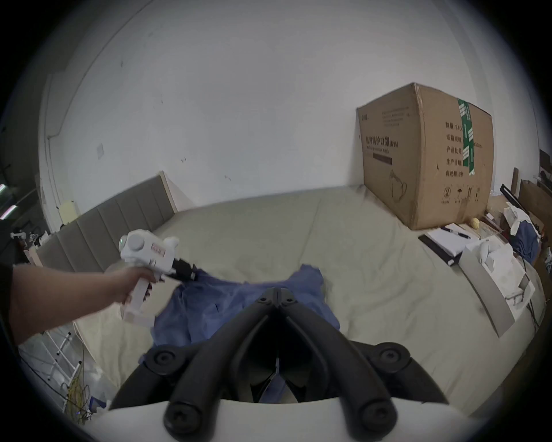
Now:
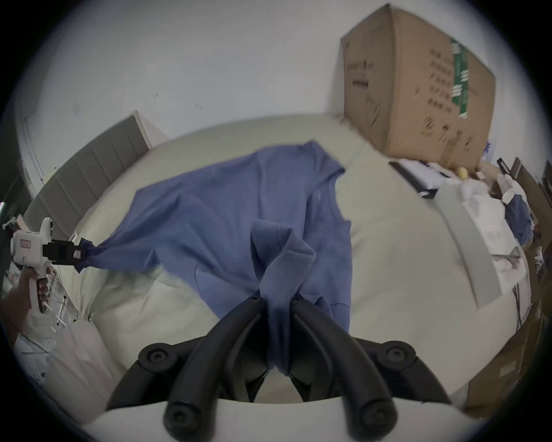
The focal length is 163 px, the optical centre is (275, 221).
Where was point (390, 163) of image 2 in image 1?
[419, 238]
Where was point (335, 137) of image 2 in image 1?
[368, 218]
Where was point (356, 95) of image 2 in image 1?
[378, 169]
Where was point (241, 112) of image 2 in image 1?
[269, 186]
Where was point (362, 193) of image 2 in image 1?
[407, 277]
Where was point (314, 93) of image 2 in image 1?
[336, 167]
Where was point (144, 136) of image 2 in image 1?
[169, 199]
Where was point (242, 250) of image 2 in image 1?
hidden
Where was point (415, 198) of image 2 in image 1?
[444, 269]
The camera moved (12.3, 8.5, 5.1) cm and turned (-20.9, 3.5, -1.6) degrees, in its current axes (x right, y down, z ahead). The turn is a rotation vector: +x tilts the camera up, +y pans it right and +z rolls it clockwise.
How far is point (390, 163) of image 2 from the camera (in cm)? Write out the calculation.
Same point in image 1: (419, 238)
Lens distortion: too large to triangulate
Depth ~ 38.0 cm
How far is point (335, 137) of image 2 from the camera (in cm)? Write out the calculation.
Same point in image 1: (368, 218)
Lens distortion: too large to triangulate
Depth ~ 51.7 cm
